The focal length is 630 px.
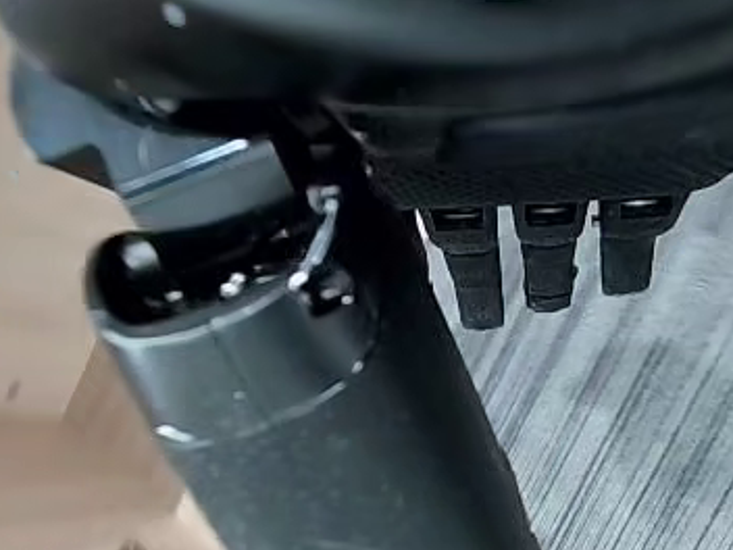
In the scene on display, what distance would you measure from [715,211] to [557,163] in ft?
1.948

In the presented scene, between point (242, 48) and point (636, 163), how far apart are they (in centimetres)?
4.2

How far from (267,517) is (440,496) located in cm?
1.8

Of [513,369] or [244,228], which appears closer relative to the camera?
[244,228]

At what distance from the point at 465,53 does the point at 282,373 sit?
0.033m

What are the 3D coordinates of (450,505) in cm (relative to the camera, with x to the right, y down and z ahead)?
(0.9, 2.6, 6.8)

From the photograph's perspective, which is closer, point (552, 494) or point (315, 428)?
point (315, 428)

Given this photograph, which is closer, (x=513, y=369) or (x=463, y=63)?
(x=463, y=63)

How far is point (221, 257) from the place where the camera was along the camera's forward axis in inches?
2.61

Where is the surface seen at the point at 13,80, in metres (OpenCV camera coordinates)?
(-0.032, -0.018, 0.069)

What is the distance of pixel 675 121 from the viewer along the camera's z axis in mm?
60

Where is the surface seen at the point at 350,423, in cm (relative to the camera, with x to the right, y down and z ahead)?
(-0.2, 1.5, 6.4)

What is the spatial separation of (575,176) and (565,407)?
58.5 cm

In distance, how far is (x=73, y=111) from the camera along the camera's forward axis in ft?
0.225

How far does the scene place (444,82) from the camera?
0.056 metres

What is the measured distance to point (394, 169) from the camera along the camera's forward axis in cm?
7.0

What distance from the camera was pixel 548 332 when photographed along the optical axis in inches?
25.24

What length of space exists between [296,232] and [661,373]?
585 millimetres

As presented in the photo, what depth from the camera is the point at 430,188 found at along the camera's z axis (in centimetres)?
7.4

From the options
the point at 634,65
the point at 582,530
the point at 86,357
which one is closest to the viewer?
the point at 634,65

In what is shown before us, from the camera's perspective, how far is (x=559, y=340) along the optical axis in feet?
2.072

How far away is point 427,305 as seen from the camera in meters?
0.073

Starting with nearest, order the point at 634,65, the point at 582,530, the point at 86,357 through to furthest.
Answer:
the point at 634,65 → the point at 582,530 → the point at 86,357
